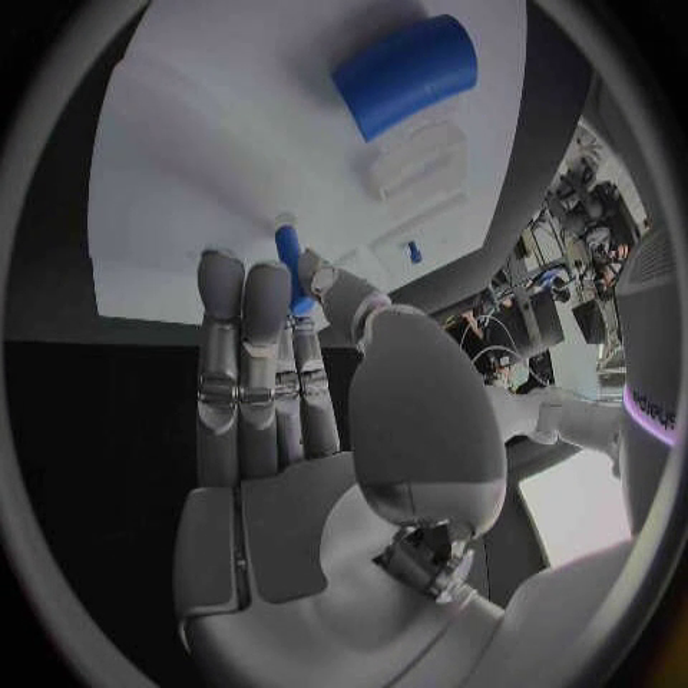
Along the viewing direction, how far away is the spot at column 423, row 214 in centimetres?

Looks like 16.3 centimetres.

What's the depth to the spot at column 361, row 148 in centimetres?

Close to 9.5 centimetres.

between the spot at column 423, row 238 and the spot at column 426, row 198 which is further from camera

The spot at column 423, row 238, I'd say.

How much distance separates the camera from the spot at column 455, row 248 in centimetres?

Maybe 24.3 centimetres.

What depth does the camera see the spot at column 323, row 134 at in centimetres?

Estimated at 8.2 centimetres.

